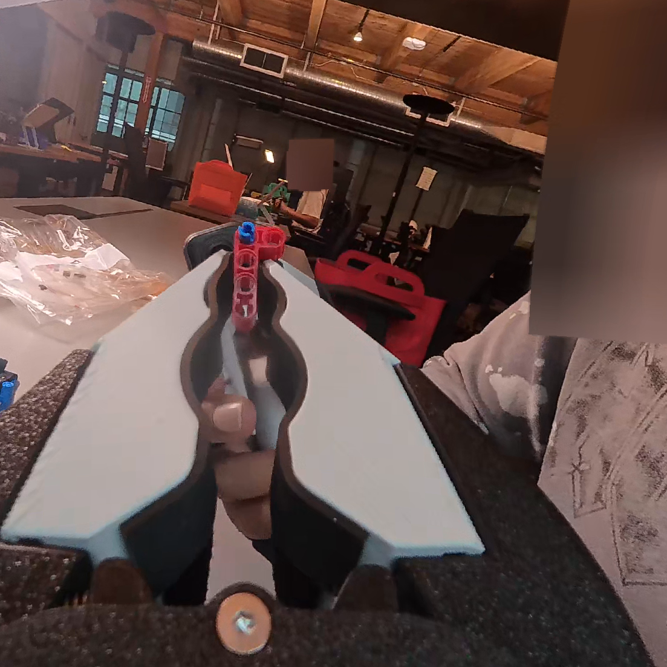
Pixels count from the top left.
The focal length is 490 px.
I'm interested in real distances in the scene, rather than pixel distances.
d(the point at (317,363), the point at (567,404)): 288 mm
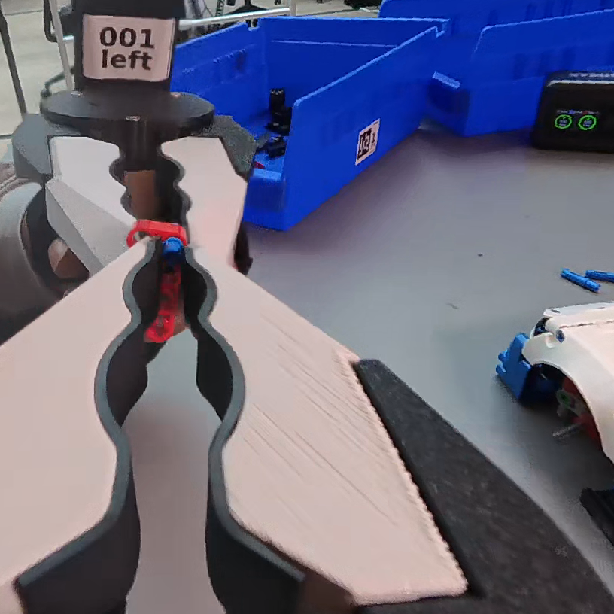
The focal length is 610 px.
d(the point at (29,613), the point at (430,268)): 394 mm
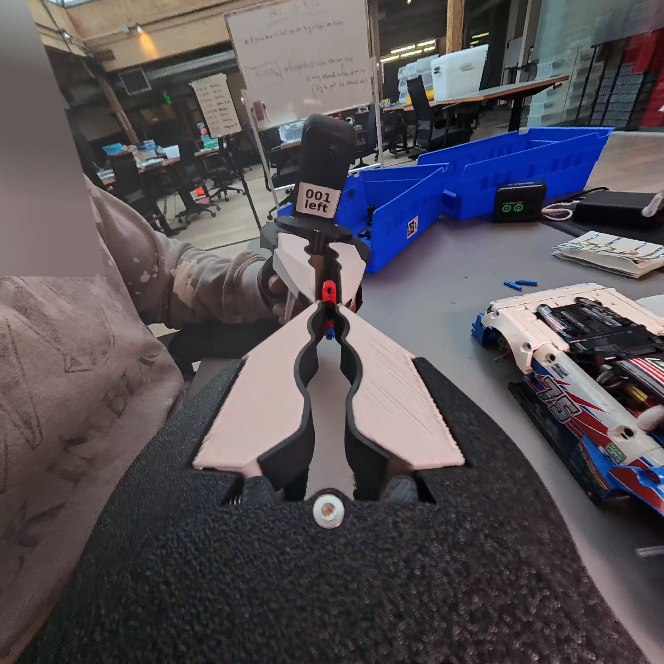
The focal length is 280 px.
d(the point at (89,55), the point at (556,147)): 7455 mm
